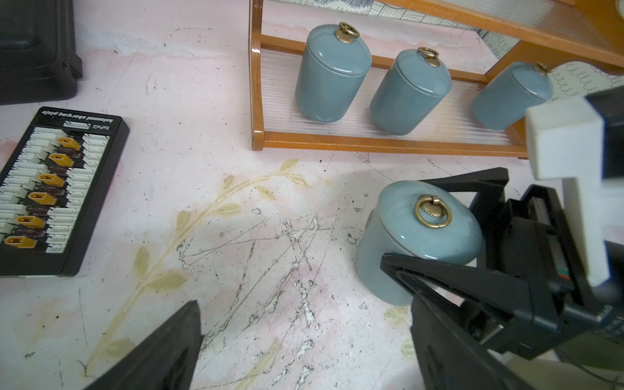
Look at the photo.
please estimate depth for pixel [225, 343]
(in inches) About 7.2 inches.
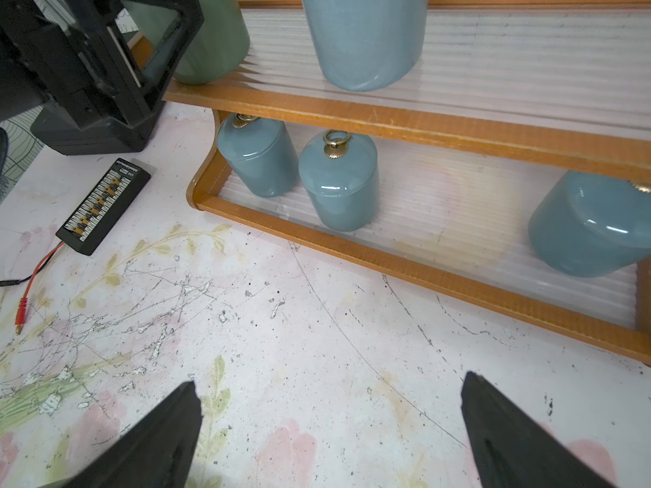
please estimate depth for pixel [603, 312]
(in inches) About 9.3 inches.
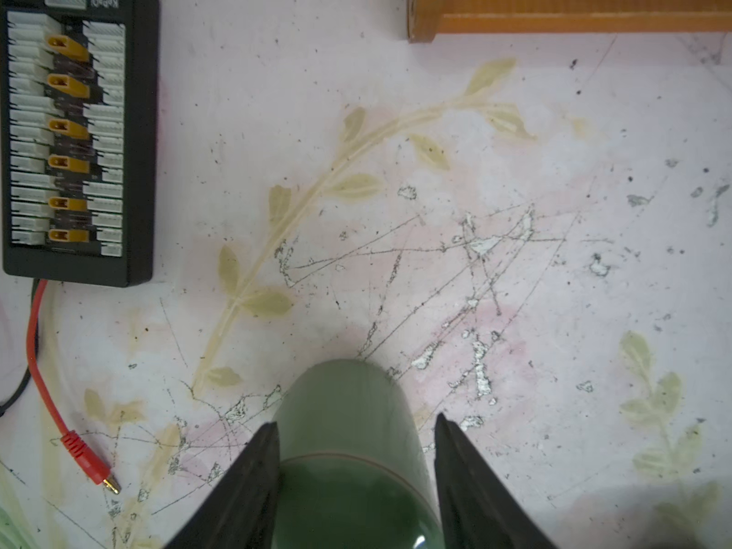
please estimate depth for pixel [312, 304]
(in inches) About 6.9 inches.
